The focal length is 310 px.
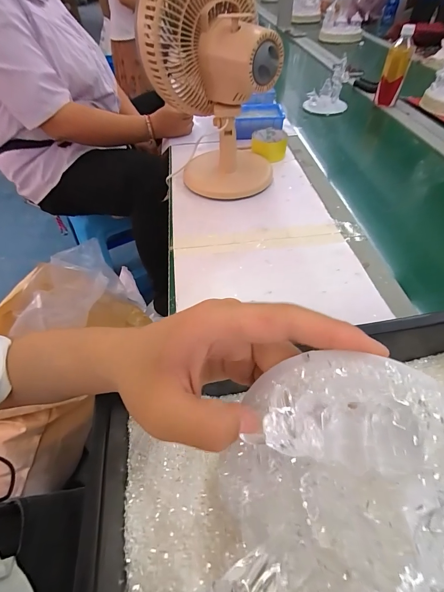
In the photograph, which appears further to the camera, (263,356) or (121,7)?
(121,7)

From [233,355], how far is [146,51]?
56.4 centimetres

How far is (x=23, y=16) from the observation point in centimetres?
64.6

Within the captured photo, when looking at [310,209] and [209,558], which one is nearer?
[209,558]

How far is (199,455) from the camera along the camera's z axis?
0.919 ft

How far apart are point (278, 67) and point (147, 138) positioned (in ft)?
1.482

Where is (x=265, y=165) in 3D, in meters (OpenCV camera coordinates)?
(0.095, -0.282, 0.660)

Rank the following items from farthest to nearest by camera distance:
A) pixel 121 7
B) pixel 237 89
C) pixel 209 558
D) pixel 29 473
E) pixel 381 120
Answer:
1. pixel 121 7
2. pixel 381 120
3. pixel 29 473
4. pixel 237 89
5. pixel 209 558

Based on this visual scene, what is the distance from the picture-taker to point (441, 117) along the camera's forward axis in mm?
873

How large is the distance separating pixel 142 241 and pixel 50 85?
1.686ft

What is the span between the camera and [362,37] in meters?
1.538

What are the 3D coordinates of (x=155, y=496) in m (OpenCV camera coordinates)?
(-0.055, 0.164, 0.250)

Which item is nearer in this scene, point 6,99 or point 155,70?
point 155,70

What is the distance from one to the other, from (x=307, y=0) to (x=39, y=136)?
1.976 metres

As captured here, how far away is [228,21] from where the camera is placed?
1.497 ft

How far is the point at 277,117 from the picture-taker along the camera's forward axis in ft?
2.538

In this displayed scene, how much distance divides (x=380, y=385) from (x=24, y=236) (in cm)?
218.1

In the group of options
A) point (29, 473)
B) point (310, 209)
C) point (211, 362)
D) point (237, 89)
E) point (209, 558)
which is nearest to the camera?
point (211, 362)

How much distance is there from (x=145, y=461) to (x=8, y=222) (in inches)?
84.73

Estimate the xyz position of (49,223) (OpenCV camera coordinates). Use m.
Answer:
(-1.042, -0.439, 1.850)

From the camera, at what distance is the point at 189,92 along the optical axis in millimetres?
555

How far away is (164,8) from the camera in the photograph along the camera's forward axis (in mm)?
451

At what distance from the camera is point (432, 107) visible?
2.951 ft
